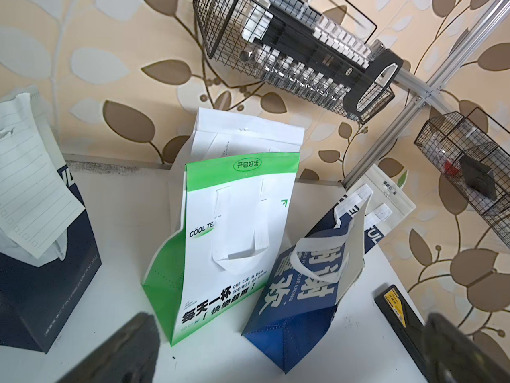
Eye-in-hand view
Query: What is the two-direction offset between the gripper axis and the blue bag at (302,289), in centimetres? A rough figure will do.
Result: right: 2 cm / down: 27 cm
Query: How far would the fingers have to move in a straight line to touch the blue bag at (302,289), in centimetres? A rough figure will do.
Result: about 37 cm
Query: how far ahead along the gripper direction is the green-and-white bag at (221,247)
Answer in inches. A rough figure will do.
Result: about 9 in
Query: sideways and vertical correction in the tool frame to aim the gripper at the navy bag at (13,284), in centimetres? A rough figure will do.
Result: left: 26 cm / down: 11 cm
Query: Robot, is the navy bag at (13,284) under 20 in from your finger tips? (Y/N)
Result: Y
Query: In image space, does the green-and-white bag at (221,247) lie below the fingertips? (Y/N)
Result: N
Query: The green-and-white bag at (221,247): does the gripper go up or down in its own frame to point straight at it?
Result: down
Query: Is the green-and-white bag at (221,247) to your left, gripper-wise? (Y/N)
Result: Y
